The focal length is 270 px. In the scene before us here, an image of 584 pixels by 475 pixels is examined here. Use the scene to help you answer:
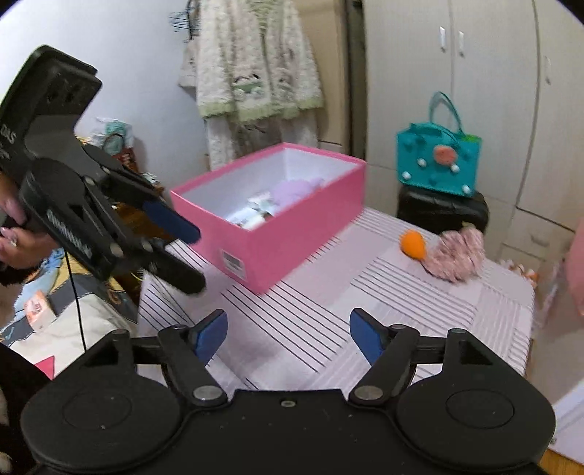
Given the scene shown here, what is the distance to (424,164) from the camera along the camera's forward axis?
2.685ft

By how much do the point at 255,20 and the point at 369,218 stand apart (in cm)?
93.3

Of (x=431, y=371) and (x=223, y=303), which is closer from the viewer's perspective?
(x=431, y=371)

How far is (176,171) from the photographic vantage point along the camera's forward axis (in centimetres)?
149.0

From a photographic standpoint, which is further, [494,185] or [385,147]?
[385,147]

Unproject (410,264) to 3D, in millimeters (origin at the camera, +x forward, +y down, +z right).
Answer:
(399, 17, 196)

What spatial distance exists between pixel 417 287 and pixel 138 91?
1526mm

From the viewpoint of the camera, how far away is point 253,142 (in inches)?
60.86

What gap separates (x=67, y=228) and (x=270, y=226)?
0.796ft

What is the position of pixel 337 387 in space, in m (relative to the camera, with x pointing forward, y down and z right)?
(0.259, 0.141, 0.053)

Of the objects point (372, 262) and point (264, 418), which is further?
point (372, 262)

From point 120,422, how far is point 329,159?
20.80 inches

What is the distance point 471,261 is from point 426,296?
0.092 metres

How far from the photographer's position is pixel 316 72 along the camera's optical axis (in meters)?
1.017

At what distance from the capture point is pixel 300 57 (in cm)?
95.7

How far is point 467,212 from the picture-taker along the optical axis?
30.50 inches

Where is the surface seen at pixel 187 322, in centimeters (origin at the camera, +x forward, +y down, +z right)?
(33.7, 9.2, -13.2)

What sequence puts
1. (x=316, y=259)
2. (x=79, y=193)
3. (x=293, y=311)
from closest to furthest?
(x=79, y=193) → (x=293, y=311) → (x=316, y=259)

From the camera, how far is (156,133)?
4.239 feet

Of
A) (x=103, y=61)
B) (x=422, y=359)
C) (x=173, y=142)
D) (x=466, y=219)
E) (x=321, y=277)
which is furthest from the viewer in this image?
(x=173, y=142)

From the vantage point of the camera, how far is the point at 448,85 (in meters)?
0.729

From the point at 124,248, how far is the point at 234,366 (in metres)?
0.209

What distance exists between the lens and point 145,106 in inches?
46.12
